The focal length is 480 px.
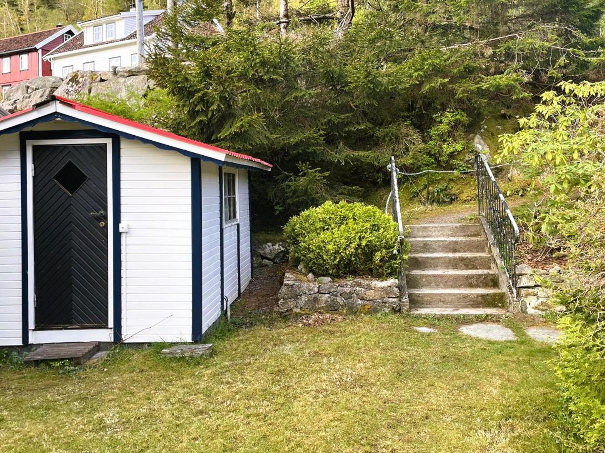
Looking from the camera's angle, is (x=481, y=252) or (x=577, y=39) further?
(x=577, y=39)

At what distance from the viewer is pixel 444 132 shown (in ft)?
36.1

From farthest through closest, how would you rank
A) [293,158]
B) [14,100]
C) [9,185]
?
1. [14,100]
2. [293,158]
3. [9,185]

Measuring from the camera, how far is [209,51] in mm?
7992

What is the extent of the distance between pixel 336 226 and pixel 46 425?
430cm

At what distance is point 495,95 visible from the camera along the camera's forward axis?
1182cm

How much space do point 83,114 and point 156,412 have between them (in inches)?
126

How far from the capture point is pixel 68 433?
3.75 meters

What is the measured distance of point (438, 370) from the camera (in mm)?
4740

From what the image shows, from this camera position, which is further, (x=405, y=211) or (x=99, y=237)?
(x=405, y=211)

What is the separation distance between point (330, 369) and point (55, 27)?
135ft

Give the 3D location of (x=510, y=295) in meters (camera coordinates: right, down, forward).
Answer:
(2.89, 0.96, 6.63)

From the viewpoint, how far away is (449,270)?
741cm

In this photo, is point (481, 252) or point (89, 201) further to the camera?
point (481, 252)

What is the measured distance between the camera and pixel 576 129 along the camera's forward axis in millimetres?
4262

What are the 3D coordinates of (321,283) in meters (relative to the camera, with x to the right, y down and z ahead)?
(0.27, 0.80, 6.84)

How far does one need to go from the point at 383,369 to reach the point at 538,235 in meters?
2.61

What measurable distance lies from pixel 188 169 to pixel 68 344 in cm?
241

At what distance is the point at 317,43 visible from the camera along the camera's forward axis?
31.2ft

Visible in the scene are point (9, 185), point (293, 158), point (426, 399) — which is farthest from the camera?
point (293, 158)

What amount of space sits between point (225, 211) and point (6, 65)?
3396cm

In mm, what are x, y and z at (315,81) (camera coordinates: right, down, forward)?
(267, -3055, 9836)

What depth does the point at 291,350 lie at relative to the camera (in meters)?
5.46
